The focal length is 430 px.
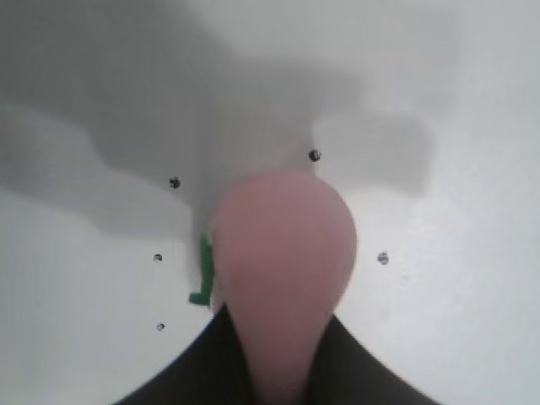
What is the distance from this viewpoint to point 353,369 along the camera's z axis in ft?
0.245

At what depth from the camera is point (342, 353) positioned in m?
0.081
